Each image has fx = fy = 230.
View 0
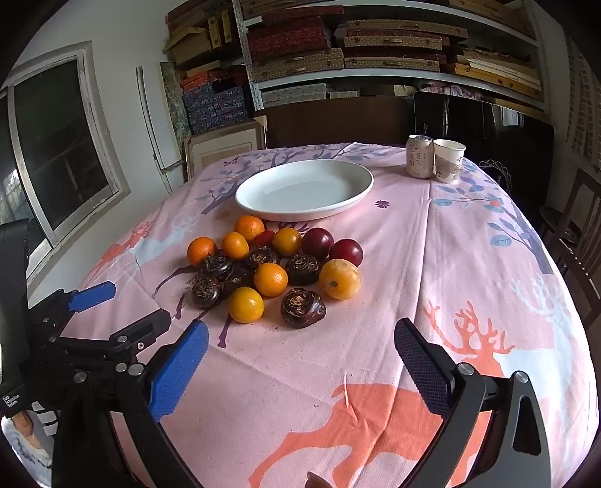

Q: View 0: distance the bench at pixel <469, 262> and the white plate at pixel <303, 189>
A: 330 mm
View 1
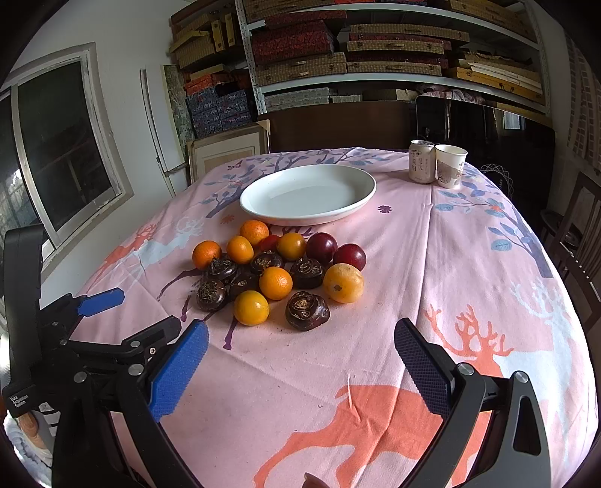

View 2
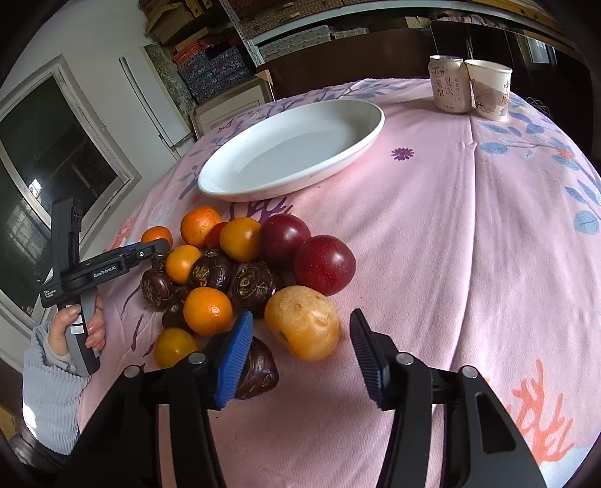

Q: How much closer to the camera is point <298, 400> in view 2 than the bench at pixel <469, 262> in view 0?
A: 124 mm
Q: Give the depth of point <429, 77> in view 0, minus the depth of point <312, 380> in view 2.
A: 707 mm
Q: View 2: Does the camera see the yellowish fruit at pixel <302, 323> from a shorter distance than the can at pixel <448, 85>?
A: yep
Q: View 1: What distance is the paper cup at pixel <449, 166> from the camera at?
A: 376 mm
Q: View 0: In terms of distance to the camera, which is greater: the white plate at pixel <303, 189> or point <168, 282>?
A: the white plate at pixel <303, 189>
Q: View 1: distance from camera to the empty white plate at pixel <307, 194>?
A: 455 mm
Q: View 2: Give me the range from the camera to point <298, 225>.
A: 161 mm
